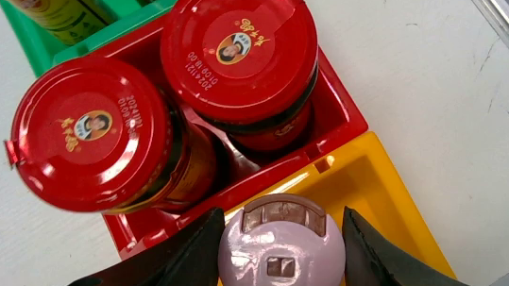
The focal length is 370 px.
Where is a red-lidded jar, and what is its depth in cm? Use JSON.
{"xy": [239, 45], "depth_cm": 15.2}
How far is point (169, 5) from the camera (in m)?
0.22
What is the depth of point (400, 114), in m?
0.29
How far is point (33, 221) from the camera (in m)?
0.28
